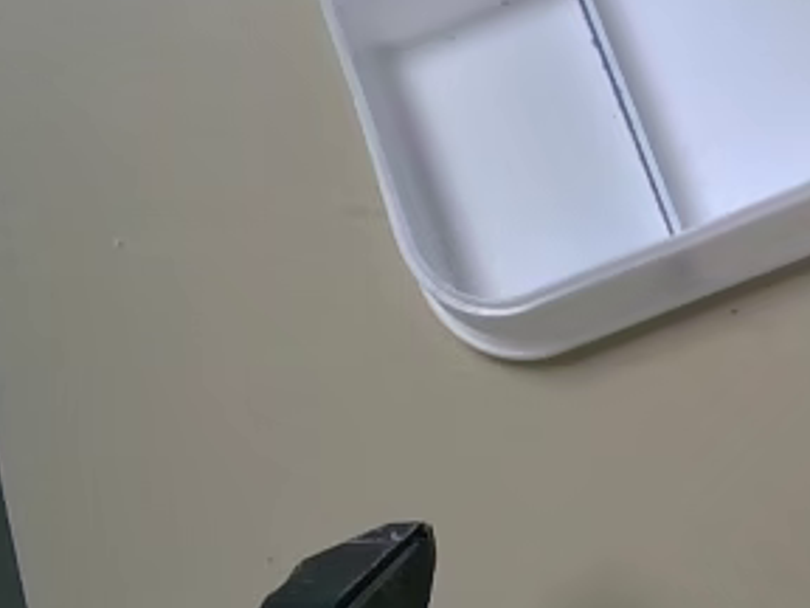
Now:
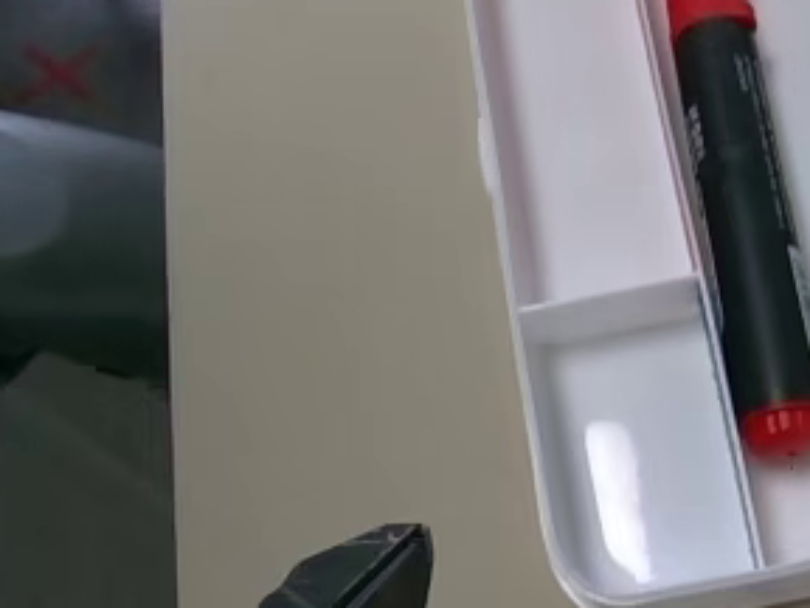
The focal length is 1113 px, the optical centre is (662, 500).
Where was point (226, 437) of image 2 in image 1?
[12, 232]
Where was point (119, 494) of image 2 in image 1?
hidden
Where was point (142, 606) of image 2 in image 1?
hidden
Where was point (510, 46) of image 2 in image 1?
out of view
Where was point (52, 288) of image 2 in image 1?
out of view
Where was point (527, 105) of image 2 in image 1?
out of view
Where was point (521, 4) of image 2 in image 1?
out of view
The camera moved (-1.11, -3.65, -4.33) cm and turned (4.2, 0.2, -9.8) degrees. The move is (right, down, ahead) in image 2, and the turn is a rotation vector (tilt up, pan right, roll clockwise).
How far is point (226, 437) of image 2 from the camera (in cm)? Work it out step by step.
Match in image 1: (12, 232)
Lens distortion: small
With the camera's turn undone = (12, 232) rotated by (-4.2, -0.2, 9.8) degrees = (66, 212)
Parallax in y = 212 − 437 = -225 px
Pixels from centre = 212 − 500 = -288 px
Depth = (focal length × move down − pixels from centre × move ahead) ÷ parallax = (1113 × (-3.65) − (-288) × (-4.33)) ÷ (-225) = (-4062.45 − 1247.04) ÷ (-225) = -5309.49 ÷ (-225) = 23.6 cm
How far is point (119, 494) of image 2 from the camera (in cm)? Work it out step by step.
Match in image 1: hidden, so can't triangulate
Estimated depth ≈ 108.4 cm
